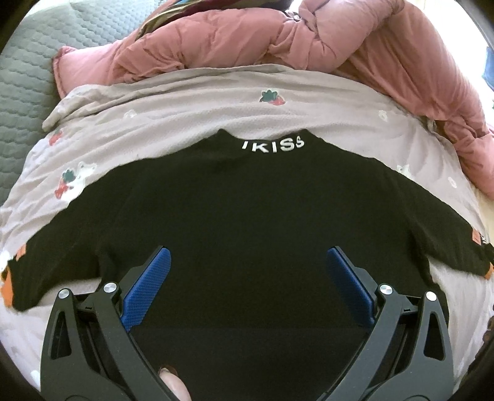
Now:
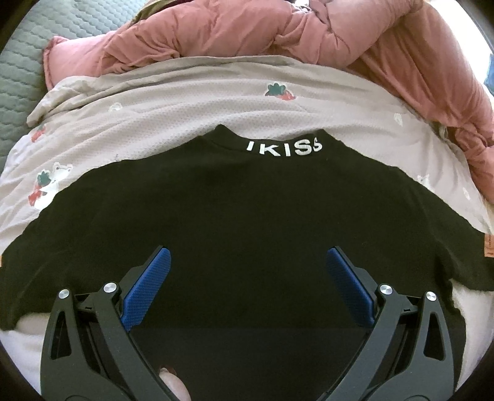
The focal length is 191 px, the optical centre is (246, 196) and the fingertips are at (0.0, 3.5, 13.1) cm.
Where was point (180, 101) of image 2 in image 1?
[188, 108]
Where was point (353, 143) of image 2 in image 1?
[334, 139]
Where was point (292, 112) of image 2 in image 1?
[281, 116]
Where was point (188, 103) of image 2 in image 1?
[195, 111]
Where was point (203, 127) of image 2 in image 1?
[207, 131]
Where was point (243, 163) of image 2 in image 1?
[240, 160]
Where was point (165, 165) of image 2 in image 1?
[177, 163]
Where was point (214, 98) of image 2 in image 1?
[216, 106]
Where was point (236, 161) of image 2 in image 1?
[234, 158]
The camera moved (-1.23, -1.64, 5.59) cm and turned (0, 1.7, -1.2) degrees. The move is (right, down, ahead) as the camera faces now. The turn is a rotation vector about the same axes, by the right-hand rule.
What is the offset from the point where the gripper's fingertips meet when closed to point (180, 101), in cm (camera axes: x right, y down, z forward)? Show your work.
Match in image 1: (188, 108)
Lens distortion: too large to triangulate
Estimated depth ≈ 27.3 cm
Right of the camera ≈ -10.9 cm
Down from the camera ≈ -15.8 cm
Offset = (right, down, depth) - fingertips = (-10.9, -15.8, 27.3) - (0.0, 3.5, 13.1) = (-10.9, -19.3, 14.2) cm
If I closed now, would that point be between the fingertips? no
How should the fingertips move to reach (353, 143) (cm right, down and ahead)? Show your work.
Match in image 1: (334, 139)
Lens distortion: too large to triangulate
Estimated depth ≈ 23.3 cm
Right of the camera ≈ 15.2 cm
Down from the camera ≈ -7.5 cm
Offset = (right, down, depth) - fingertips = (15.2, -7.5, 23.3) - (0.0, 3.5, 13.1) = (15.2, -11.0, 10.2) cm
If I closed now, would that point be between the fingertips? no
